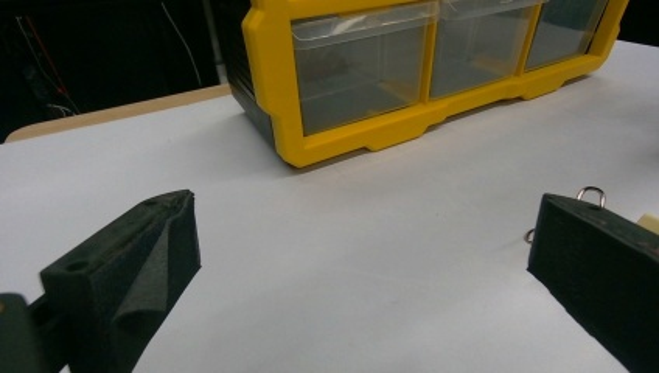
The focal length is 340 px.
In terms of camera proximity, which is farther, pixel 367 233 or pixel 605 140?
pixel 605 140

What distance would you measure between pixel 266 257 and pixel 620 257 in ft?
0.543

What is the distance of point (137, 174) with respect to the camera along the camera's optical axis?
0.279 metres

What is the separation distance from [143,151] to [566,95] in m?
0.437

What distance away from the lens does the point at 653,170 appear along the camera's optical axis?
0.250 meters

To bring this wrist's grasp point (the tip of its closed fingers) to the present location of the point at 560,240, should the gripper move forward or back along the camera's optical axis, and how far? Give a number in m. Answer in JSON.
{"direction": "back", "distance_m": 0.034}

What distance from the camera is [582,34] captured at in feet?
1.171

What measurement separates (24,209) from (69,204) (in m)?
0.032

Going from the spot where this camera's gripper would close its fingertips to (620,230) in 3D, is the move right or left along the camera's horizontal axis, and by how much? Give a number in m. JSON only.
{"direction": "right", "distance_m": 0.051}

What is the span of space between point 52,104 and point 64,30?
341mm

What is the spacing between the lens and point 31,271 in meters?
0.198

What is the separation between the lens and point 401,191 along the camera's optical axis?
243 mm

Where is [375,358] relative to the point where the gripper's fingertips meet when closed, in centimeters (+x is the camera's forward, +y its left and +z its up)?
(3.4, -1.0, -6.8)

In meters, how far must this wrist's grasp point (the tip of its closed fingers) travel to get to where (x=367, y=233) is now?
0.101

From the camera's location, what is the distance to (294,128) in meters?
0.238

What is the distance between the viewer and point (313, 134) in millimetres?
261

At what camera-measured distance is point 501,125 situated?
318mm

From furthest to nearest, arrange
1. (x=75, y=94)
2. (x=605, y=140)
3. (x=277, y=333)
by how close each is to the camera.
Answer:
(x=75, y=94) > (x=605, y=140) > (x=277, y=333)

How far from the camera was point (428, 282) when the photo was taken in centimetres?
17.9

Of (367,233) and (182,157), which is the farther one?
(182,157)

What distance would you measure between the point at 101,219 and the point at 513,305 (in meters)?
0.261

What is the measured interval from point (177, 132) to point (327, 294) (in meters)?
0.246

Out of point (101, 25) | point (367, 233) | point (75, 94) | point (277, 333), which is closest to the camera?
point (277, 333)

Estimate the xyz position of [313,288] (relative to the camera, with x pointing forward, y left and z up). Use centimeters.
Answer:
(18.0, 0.9, -5.4)

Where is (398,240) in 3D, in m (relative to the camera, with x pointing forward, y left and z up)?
(0.205, -0.042, -0.032)

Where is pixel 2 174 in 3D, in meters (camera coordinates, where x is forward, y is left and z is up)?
(0.289, 0.282, 0.010)

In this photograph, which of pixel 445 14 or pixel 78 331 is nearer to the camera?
pixel 78 331
